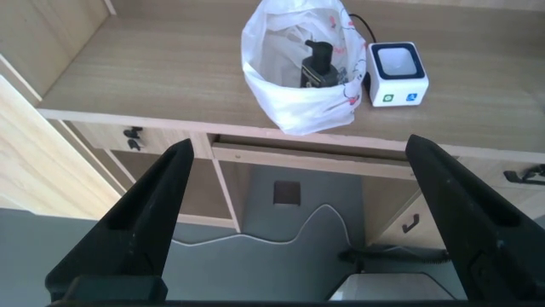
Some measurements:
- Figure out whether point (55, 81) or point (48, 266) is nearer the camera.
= point (55, 81)
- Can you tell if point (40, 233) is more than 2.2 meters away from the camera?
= no
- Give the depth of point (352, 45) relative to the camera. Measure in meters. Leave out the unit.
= 0.513
